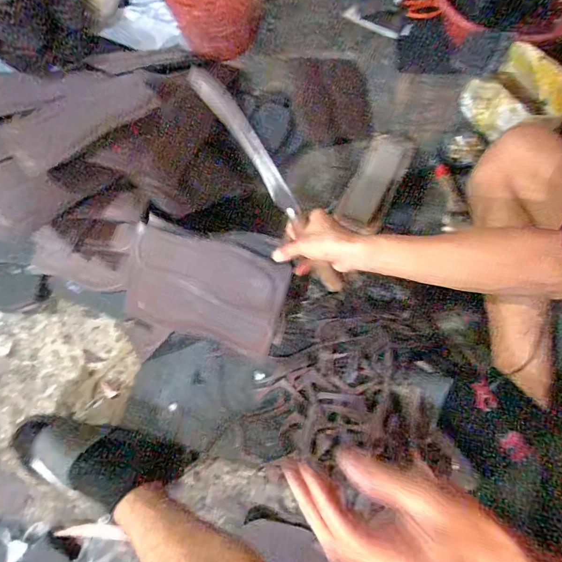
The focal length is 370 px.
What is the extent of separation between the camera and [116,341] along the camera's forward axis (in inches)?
27.82

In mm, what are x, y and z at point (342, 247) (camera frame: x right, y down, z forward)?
(80, -44, 484)

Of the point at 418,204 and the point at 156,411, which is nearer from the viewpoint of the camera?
the point at 156,411

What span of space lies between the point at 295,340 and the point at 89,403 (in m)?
0.384

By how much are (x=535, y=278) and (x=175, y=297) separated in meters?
0.499

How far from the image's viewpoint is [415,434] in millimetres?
537

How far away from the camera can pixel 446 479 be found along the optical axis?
18.93 inches

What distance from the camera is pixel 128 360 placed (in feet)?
2.274

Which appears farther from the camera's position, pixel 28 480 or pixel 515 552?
pixel 28 480

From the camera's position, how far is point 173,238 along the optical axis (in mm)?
579

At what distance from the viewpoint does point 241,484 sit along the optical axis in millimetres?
609

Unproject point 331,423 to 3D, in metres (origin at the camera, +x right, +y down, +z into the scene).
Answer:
(0.081, 0.225, 0.593)

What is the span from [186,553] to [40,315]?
1.750 feet

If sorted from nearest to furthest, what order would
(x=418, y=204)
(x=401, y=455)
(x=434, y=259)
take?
1. (x=434, y=259)
2. (x=401, y=455)
3. (x=418, y=204)

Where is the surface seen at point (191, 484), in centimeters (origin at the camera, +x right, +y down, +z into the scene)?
(-14.5, 32.9, 61.3)

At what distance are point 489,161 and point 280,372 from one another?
464 millimetres

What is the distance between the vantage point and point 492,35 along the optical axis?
75.6cm

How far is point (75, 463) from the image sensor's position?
57.8cm

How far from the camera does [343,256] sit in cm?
49.0

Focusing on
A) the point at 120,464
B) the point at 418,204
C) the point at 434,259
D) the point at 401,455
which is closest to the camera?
the point at 434,259

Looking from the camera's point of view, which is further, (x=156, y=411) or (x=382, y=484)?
(x=156, y=411)

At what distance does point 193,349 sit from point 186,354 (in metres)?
0.015

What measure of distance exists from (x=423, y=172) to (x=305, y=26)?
19.34 inches
